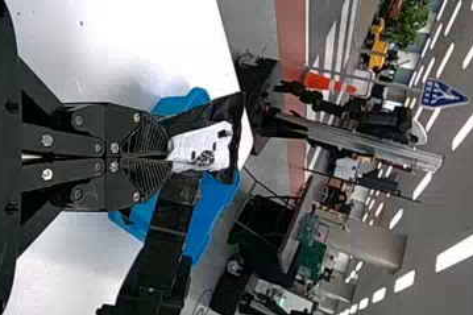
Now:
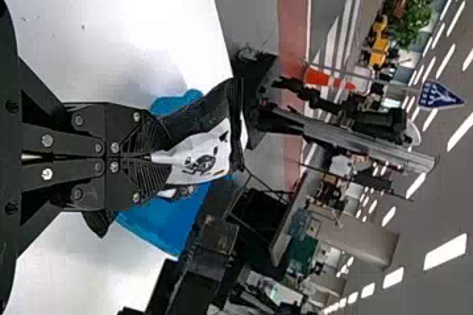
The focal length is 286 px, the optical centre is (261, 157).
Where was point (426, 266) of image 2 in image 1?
[438, 268]
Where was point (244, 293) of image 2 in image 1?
[253, 302]
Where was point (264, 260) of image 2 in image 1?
[271, 267]
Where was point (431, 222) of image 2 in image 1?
[440, 222]
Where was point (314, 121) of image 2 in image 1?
[317, 124]
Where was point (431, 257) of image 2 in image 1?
[443, 258]
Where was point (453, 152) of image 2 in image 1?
[459, 151]
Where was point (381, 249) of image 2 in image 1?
[390, 252]
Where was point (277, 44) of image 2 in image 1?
[277, 49]
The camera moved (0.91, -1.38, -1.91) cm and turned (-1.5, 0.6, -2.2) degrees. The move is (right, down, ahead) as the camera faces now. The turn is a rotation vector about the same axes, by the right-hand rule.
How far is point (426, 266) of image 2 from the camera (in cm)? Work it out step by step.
Same point in image 1: (438, 268)
Lens distortion: small
Without the rotation = (438, 268) rotated by (1.5, -0.6, 2.2) degrees = (428, 265)
Parallax in x = 428 - 426 = 2 px, too small to triangulate
Depth by eye ≈ 454.3 cm
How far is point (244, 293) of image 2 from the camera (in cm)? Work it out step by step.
Same point in image 1: (253, 302)
Lens distortion: small
Without the rotation = (253, 302) rotated by (1.5, -0.6, 2.2) degrees = (245, 292)
Parallax in x = 245 - 244 = 1 px, too small to triangulate
Depth by eye ≈ 325.5 cm
